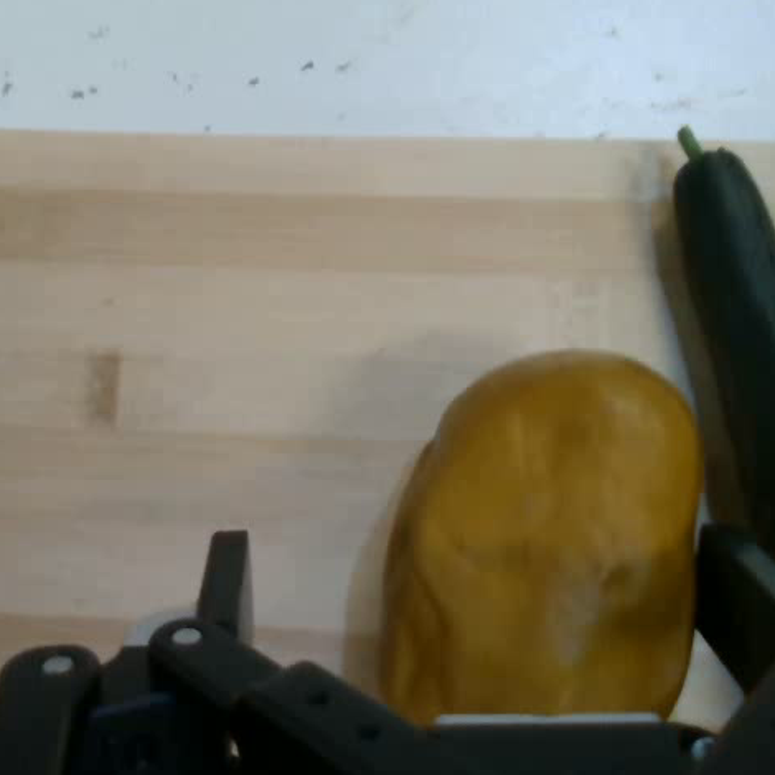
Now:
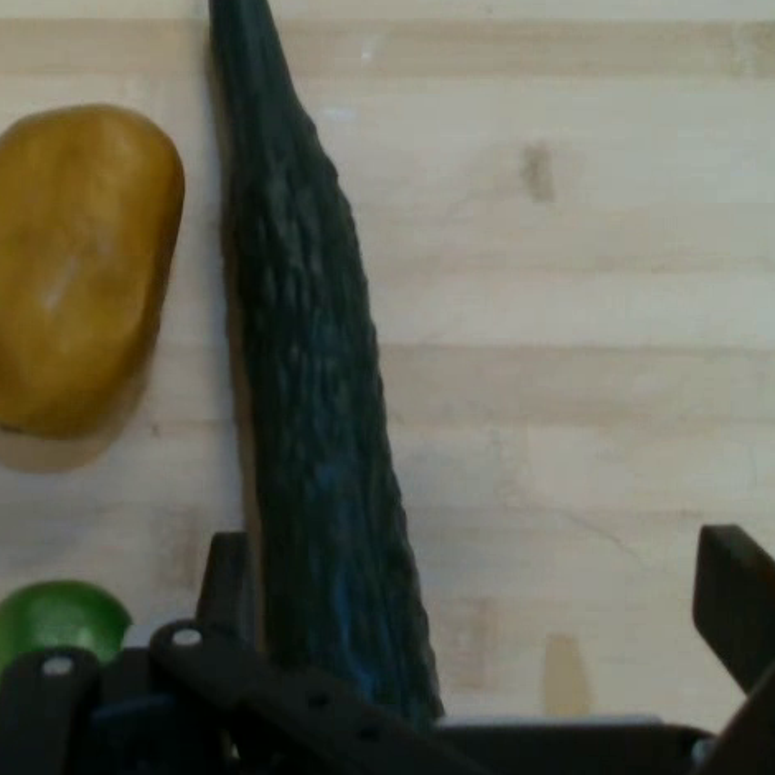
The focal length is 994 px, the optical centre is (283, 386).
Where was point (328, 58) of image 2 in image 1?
out of view
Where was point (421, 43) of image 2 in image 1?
out of view
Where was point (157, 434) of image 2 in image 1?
hidden
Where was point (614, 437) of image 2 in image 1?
out of view
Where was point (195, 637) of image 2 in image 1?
on the gripper
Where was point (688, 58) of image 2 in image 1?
out of view
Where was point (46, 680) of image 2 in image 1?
on the gripper
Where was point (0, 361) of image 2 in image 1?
hidden
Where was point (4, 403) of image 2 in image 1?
out of view
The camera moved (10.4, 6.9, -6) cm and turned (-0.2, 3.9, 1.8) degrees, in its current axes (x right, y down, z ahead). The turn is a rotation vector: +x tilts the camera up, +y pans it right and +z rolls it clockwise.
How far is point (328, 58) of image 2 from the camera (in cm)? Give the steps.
Match in image 1: out of view, so can't triangulate
Depth by eye ≈ 33.0 cm
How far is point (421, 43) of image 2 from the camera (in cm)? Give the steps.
Match in image 1: out of view, so can't triangulate
Depth by eye ≈ 33.2 cm
